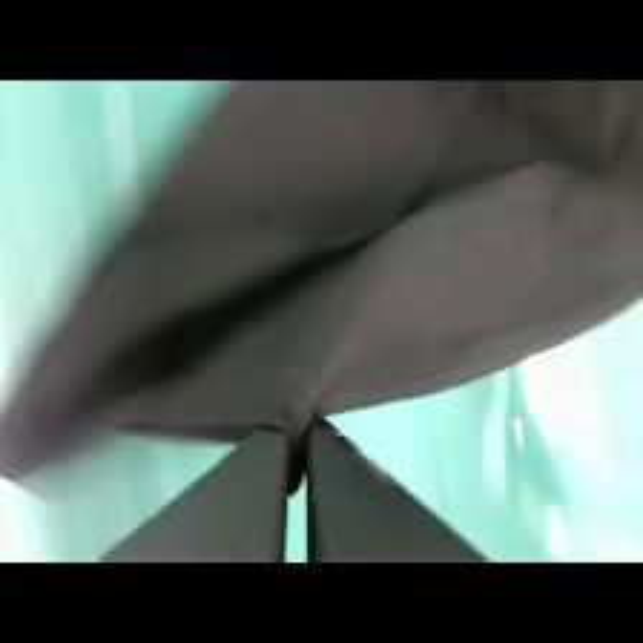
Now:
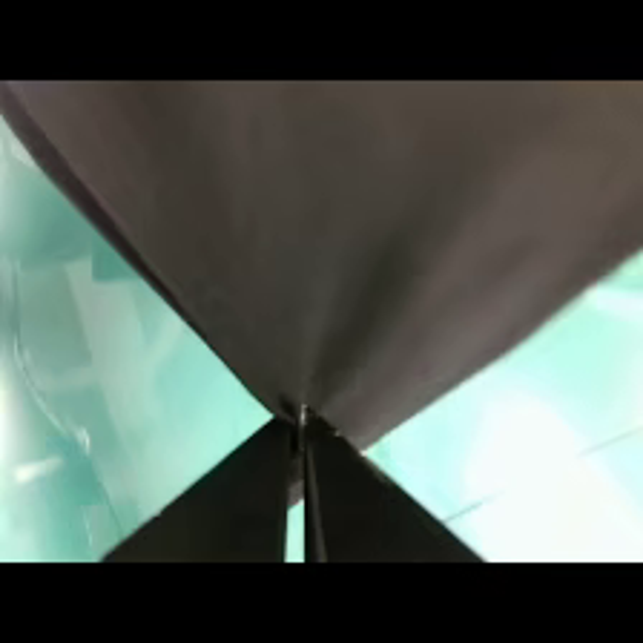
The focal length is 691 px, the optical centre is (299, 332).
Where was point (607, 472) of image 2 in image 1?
out of view
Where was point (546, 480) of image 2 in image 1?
out of view
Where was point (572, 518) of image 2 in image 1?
out of view
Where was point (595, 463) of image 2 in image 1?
out of view
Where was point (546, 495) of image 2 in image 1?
out of view
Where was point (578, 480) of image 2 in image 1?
out of view
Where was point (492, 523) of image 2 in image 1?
out of view
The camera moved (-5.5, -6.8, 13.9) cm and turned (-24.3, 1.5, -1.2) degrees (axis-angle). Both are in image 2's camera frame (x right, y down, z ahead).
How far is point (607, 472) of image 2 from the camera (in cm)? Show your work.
Same point in image 1: out of view, so can't triangulate
Depth ≈ 46.0 cm
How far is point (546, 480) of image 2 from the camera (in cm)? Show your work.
Same point in image 1: out of view, so can't triangulate
Depth ≈ 44.1 cm
